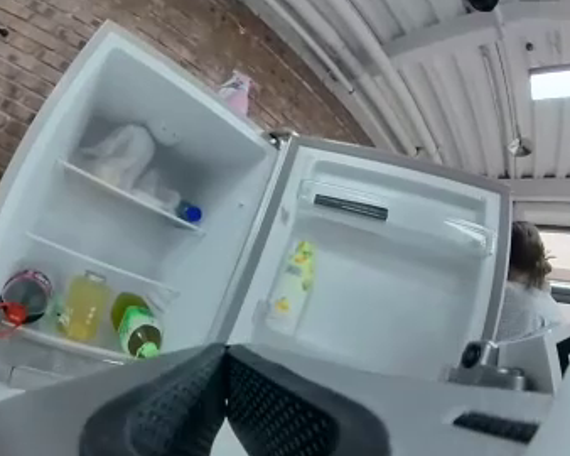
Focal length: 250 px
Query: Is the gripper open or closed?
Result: The gripper looks closed or nearly closed, with its two dark fingertips close together.
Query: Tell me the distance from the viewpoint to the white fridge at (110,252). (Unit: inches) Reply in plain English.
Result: 28.6 inches, roughly.
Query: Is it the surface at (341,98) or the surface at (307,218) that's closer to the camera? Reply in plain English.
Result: Looks like the surface at (307,218).
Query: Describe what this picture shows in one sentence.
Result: A gripper with dark textured fingers is in front of an open fridge holding a few bottles and a white plastic bag, with a brick wall and a white ceiling behind it.
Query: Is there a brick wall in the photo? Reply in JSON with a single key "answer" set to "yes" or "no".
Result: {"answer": "yes"}
